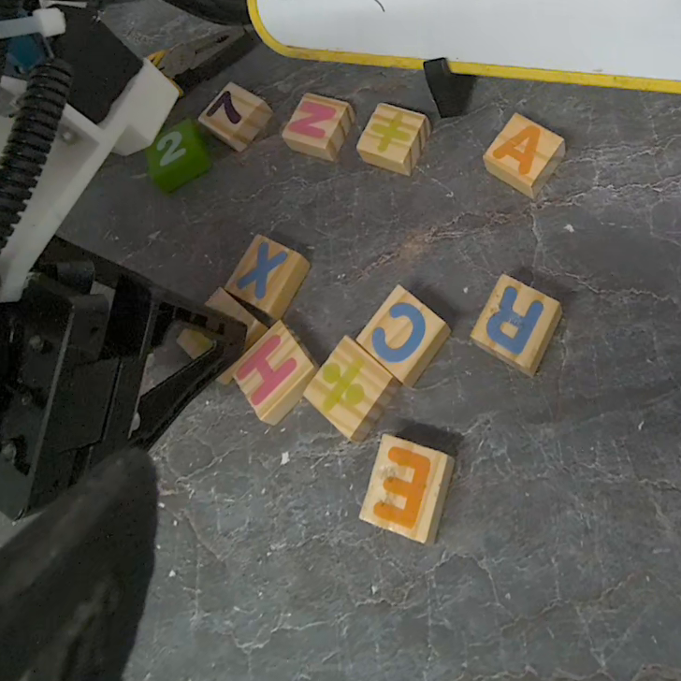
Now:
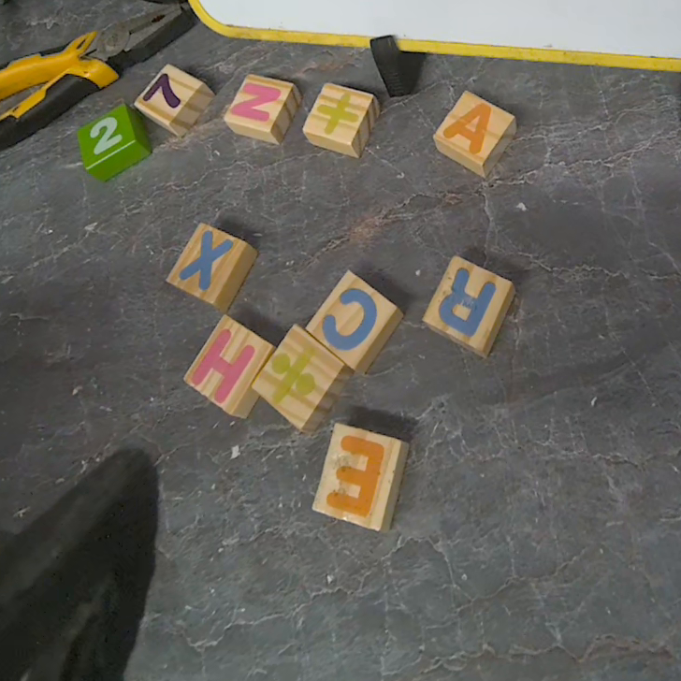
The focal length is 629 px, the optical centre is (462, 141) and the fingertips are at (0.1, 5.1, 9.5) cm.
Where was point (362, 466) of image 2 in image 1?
[409, 478]
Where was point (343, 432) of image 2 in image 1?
[391, 444]
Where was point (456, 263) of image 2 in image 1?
[504, 281]
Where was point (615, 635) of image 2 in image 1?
[661, 666]
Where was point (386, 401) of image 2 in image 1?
[433, 415]
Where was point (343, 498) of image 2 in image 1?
[390, 508]
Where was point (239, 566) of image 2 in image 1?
[286, 571]
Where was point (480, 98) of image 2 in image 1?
[529, 121]
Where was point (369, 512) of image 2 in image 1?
[415, 524]
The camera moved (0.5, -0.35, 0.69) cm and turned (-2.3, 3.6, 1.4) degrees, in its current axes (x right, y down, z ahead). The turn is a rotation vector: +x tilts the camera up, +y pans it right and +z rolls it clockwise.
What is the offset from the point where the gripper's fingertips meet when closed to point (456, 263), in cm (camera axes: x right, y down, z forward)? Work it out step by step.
Same point in image 1: (504, 281)
Lens distortion: small
Without the rotation = (504, 281) rotated by (2.3, -3.6, -1.4) degrees = (467, 254)
Disparity in x = 467 − 456 = 11 px
Pixels from centre = 467 − 462 = 5 px
Depth = (focal length × move right − pixels from centre × move ahead) / disparity = (629 × 0.5 − 5 × 0.69) / 11 = (314.5 − 3.45) / 11 = 311.05 / 11 = 28.3 cm
Right of the camera ≈ -0.3 cm
Down from the camera ≈ 5.1 cm
Offset = (right, down, depth) − fingertips = (-0.3, 5.1, 28.3) − (0.1, 5.1, 9.5) = (-0.4, 0.0, 18.8) cm
Would the fingertips close on that exact spot? no
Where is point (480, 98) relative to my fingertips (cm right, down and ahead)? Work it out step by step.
Same point in image 1: (529, 121)
Lens distortion: small
Without the rotation = (529, 121) rotated by (2.3, -3.6, -1.4) degrees = (489, 95)
Disparity in x = 489 − 480 = 9 px, too small to triangulate
Estimated depth ≈ 31.9 cm
Right of the camera ≈ 0.9 cm
Down from the camera ≈ -2.0 cm
Offset = (right, down, depth) − fingertips = (0.9, -2.0, 31.9) − (0.1, 5.1, 9.5) = (0.8, -7.1, 22.4) cm
Would the fingertips close on that exact spot? no
